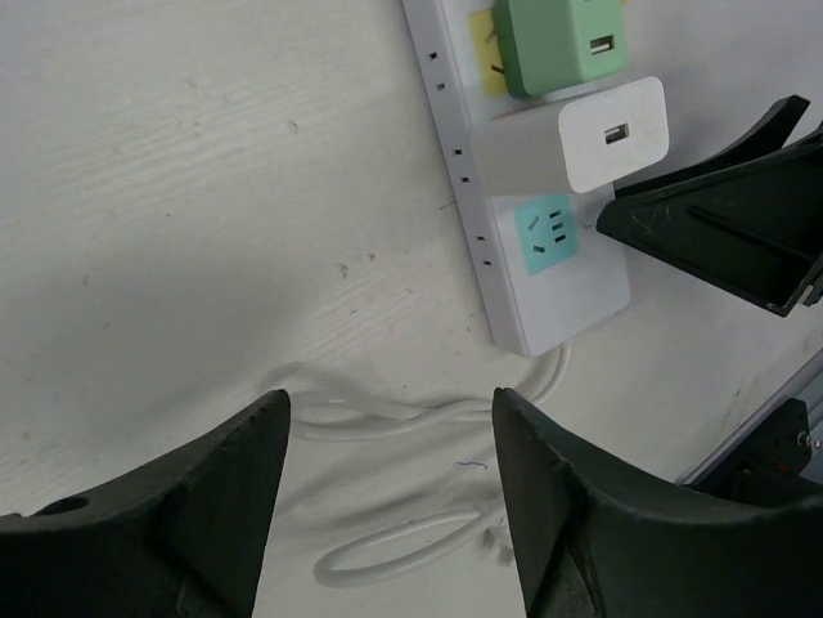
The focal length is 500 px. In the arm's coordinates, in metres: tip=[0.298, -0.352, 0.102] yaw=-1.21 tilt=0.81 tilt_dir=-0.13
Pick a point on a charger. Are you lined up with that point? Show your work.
Charger: at (585, 135)
Going straight down, the gripper lands at: (310, 340)
Offset right in the picture ≈ 0.078 m
Offset up in the picture ≈ 0.083 m
Picture right, in the arm's axes = (cos(yaw), sin(yaw)) = (cos(-1.21), sin(-1.21)) = (0.353, -0.936)
Picture up, in the arm's axes = (-sin(yaw), cos(yaw)) = (0.936, 0.353)
Move = offset right * picture right + offset up * picture up = 0.078 * (0.353, -0.936) + 0.083 * (0.936, 0.353) = (0.105, -0.044) m
Goal = tip + move = (0.298, -0.352) + (0.105, -0.044) = (0.403, -0.396) m
Distance to move = sqrt(0.105^2 + (-0.044)^2) = 0.114 m
Lined up (within 0.02 m)? 0.114 >= 0.02, so no
